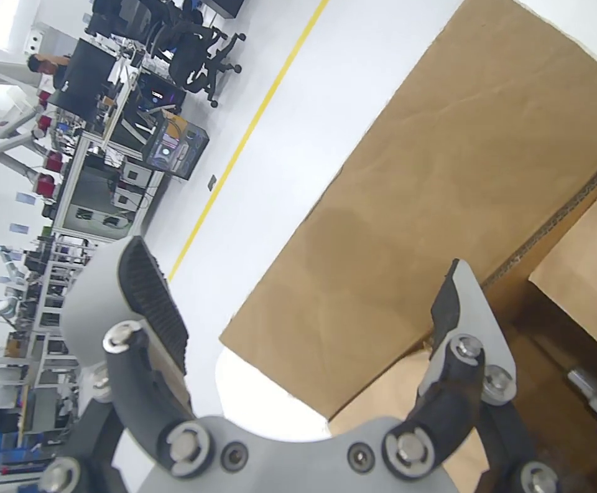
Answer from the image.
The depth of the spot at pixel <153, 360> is 81 millimeters.
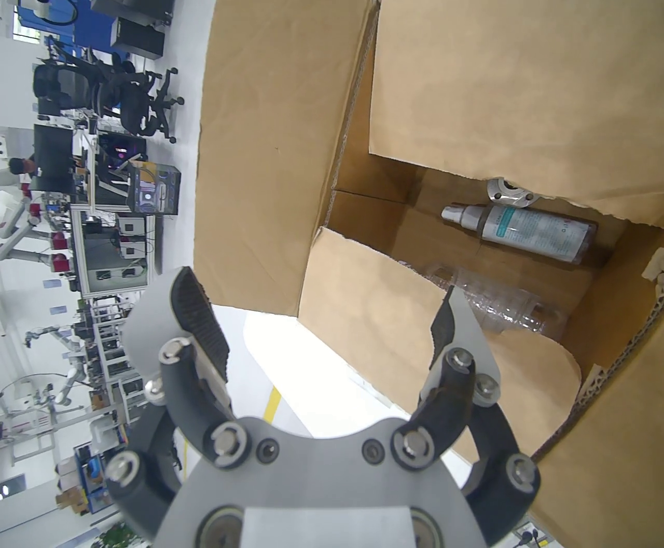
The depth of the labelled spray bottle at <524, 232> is 230 millimeters.
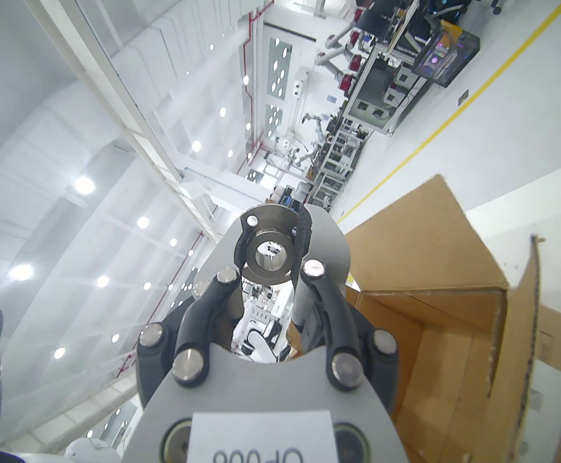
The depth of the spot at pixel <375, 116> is 3164 millimeters.
